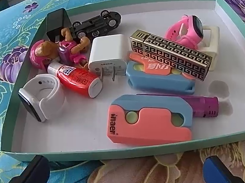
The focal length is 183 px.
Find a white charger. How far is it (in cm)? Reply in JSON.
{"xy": [106, 58], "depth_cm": 18.2}
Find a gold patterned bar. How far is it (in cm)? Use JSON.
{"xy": [173, 54], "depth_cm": 15.4}
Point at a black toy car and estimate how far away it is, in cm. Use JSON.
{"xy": [96, 23], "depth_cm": 22.8}
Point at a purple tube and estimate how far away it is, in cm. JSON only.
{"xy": [205, 106], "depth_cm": 15.7}
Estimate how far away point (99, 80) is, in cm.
18.5
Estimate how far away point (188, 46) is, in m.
0.170
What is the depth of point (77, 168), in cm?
15.7
